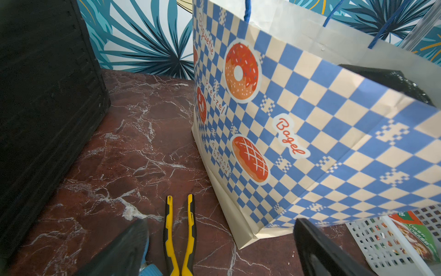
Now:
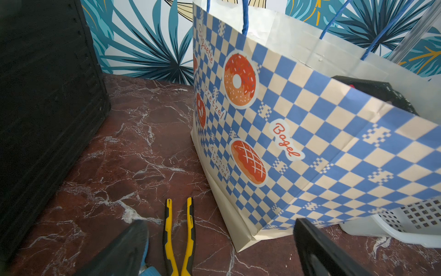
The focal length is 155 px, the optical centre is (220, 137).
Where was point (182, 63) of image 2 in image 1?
[182, 57]
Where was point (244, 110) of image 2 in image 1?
[245, 104]
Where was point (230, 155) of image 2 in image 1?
[231, 152]
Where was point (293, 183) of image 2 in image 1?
[297, 183]
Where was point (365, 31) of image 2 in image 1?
[374, 19]
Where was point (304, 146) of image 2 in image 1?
[310, 143]
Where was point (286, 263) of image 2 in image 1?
[288, 261]
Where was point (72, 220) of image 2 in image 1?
[73, 218]
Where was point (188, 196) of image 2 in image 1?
[189, 192]
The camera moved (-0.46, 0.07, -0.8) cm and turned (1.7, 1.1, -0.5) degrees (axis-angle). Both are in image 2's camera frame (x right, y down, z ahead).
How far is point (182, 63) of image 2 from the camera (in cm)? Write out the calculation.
Same point in image 1: (182, 57)
Lens distortion: small, but non-square pixels can throw off triangulation
Depth by eye ≈ 57.9 cm
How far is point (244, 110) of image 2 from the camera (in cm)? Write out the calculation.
Same point in image 1: (245, 104)
Lens distortion: small
Without the rotation = (245, 104) rotated by (-1.7, -1.1, 0.5) degrees = (242, 109)
Parallax in x = 242 - 244 = -2 px, too small to triangulate
Depth by eye ≈ 15.1 cm
